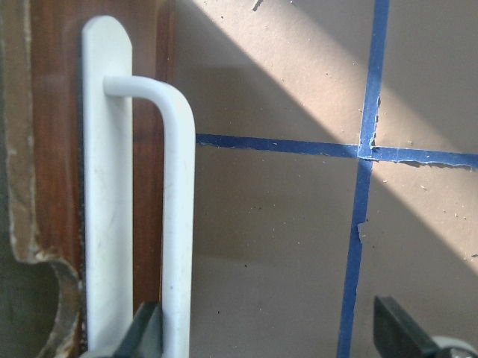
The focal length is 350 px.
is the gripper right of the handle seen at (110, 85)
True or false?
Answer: True
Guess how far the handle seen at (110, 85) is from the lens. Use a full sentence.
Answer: The camera is separated from the handle seen at (110, 85) by 128 millimetres.
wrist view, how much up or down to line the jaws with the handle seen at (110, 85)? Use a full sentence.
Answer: The up/down offset of the handle seen at (110, 85) from the tool axis, in the end effector's frame, is 97 millimetres up.
